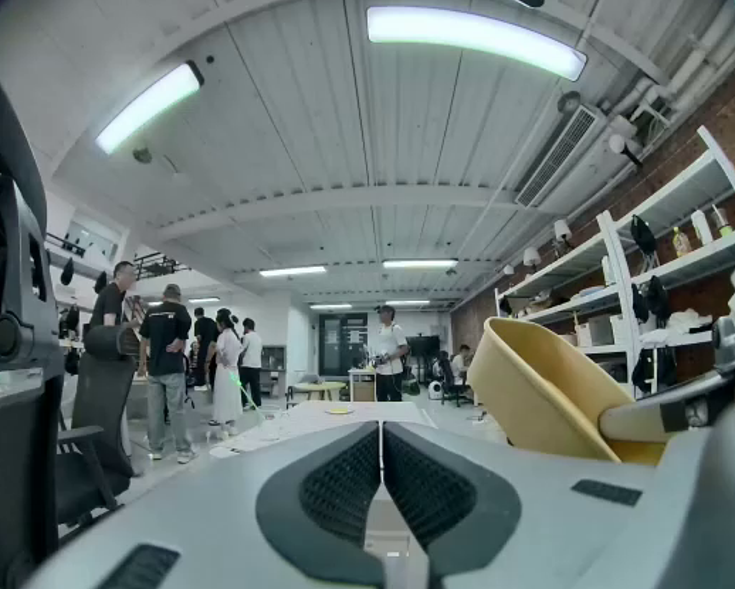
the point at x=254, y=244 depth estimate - 3.54 meters
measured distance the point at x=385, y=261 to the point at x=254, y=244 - 2.28 meters
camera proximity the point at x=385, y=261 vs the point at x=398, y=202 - the point at x=398, y=202
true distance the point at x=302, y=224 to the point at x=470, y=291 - 4.34 meters
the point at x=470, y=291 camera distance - 5.28 meters
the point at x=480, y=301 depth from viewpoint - 5.03 meters
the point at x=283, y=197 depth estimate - 2.49 meters
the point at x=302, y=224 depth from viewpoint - 3.16 meters
